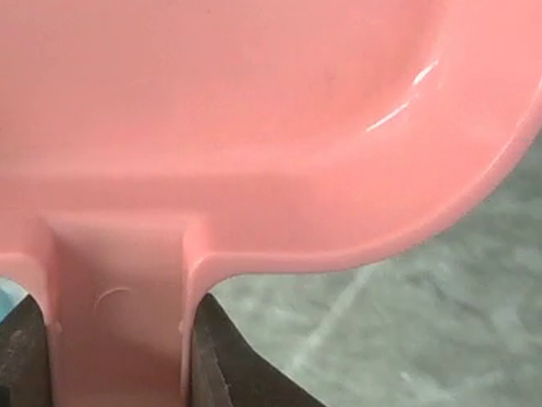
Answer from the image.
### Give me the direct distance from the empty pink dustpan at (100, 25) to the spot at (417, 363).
31.1 cm

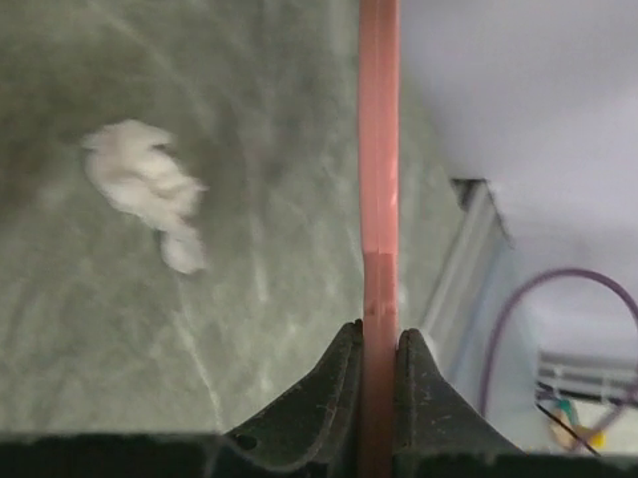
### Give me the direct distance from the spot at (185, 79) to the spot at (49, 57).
5.4 cm

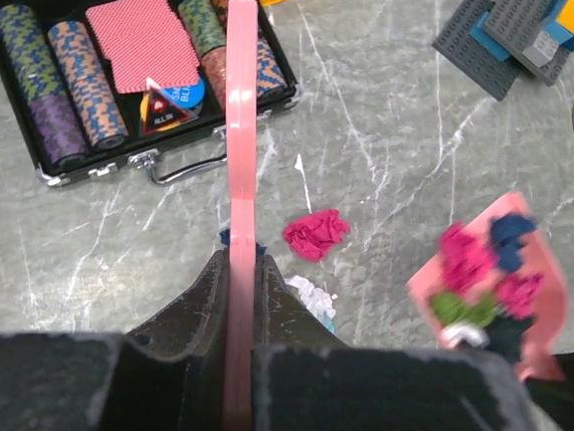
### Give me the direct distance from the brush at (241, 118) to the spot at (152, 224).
37.6 cm

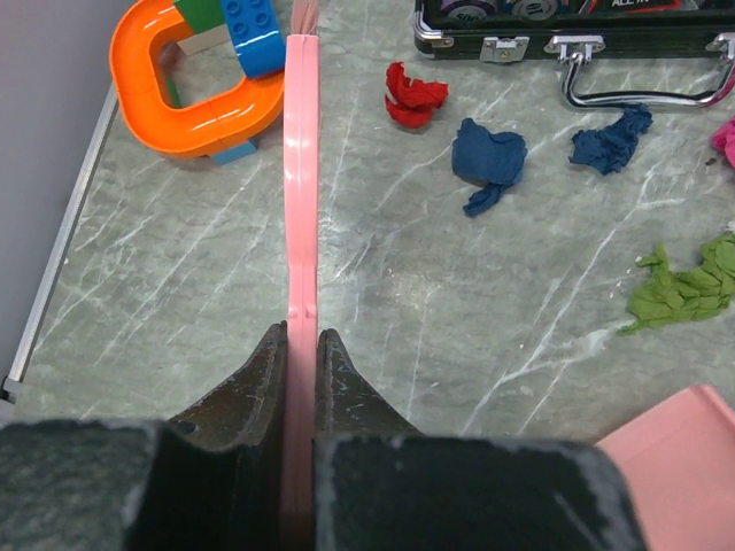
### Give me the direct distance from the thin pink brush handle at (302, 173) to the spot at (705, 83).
35.0 cm

